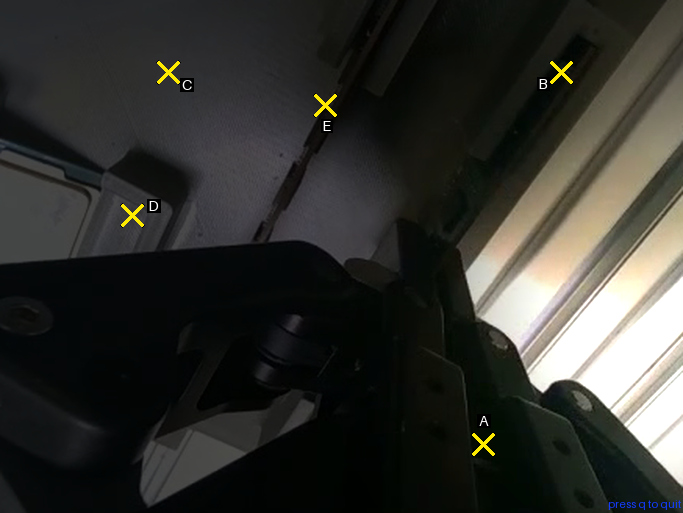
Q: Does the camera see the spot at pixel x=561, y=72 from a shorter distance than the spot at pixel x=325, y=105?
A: Yes.
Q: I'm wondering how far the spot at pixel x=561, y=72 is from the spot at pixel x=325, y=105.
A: Approximately 53 millimetres.
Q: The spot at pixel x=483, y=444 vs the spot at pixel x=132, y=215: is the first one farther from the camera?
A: No.
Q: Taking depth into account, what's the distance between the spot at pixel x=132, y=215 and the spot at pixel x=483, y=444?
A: Approximately 100 millimetres.
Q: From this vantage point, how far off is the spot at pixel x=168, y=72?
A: Approximately 146 millimetres.
